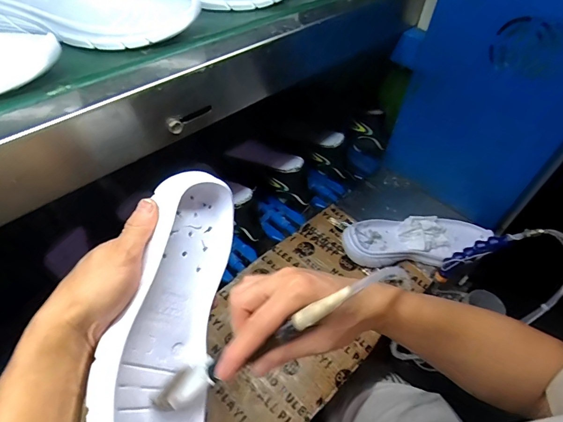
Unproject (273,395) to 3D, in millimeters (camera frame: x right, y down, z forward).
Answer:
(-11, 268, 524)

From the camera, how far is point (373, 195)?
81.4cm

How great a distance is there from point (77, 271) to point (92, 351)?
0.064 metres

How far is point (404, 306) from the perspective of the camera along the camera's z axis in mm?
334

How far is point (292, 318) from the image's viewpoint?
0.921 feet

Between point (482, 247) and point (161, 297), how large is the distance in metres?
0.525

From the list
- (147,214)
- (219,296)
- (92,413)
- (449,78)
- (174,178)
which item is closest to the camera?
(92,413)

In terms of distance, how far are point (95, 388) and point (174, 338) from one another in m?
0.075

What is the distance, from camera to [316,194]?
2.779 feet

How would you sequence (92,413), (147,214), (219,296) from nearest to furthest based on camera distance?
(92,413) < (147,214) < (219,296)

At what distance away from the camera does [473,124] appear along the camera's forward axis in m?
0.815

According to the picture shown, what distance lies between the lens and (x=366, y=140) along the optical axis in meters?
0.942

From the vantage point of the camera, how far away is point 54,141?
38.9 centimetres

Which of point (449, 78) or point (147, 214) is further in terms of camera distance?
point (449, 78)

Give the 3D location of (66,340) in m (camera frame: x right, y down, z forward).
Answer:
(-0.155, 0.094, 0.262)

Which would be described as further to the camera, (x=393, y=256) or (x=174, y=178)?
(x=393, y=256)

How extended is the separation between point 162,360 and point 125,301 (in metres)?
0.065

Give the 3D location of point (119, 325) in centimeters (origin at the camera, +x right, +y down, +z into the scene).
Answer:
(-12.8, 9.0, 28.5)

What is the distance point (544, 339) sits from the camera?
0.353 m

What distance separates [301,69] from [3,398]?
0.811 meters

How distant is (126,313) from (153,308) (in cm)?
2.8

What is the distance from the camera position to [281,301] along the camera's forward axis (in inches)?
11.20
